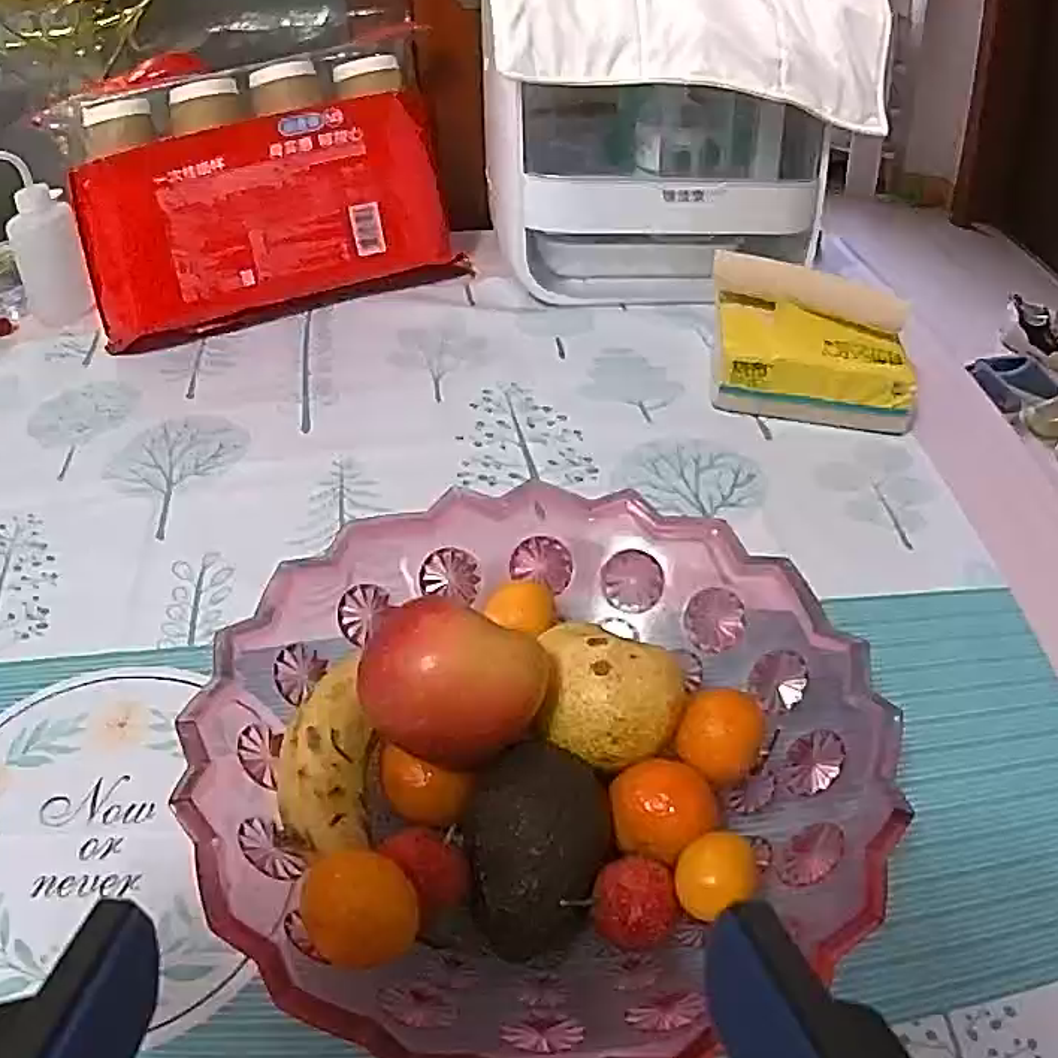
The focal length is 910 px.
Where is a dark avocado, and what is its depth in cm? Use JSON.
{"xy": [540, 810], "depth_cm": 32.4}
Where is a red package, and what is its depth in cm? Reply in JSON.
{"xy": [199, 229], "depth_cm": 61.7}
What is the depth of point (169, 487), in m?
0.552
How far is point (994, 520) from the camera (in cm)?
49.0
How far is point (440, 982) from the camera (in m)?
0.307
